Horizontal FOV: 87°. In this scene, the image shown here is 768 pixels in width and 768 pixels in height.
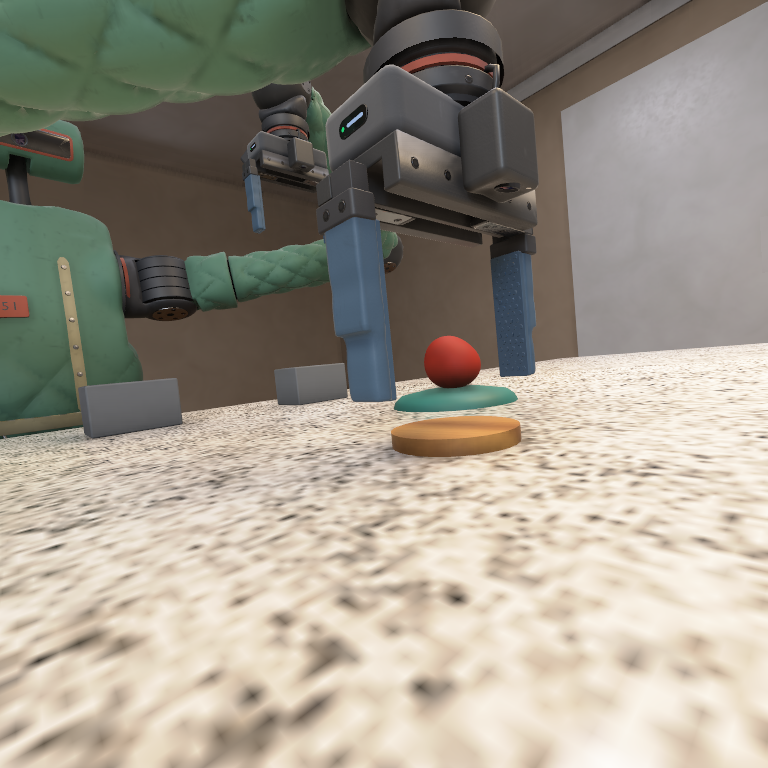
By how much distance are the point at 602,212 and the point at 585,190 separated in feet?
0.68

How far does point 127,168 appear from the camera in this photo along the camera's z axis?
3.63 meters

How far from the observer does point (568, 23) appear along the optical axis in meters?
2.57

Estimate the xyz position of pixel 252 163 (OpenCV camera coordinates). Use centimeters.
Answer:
(-18.3, -30.6, 56.0)

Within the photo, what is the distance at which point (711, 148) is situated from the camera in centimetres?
229.2

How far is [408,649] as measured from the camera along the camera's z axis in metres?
0.06

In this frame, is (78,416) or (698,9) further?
(698,9)

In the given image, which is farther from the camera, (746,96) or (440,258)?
(440,258)

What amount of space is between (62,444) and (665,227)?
3.11 m

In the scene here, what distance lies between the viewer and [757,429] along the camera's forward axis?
0.573 feet

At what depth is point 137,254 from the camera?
3.67 metres

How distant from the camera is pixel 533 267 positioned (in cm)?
317.6

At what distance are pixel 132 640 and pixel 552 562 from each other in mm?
80

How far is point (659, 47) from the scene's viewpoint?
2.45m

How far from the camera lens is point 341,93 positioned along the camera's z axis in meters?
3.02

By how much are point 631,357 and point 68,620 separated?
1105mm

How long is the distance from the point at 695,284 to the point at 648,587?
9.930 ft

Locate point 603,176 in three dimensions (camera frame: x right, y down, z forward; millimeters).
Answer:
(1475, -1395, 2710)

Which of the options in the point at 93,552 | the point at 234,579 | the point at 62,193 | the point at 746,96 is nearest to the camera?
the point at 234,579

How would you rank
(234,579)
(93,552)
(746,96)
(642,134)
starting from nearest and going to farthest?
(234,579) → (93,552) → (746,96) → (642,134)

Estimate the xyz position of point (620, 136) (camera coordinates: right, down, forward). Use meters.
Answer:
(1.533, -1.604, 2.613)

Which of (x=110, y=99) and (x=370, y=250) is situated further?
(x=110, y=99)

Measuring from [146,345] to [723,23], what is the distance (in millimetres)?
4612
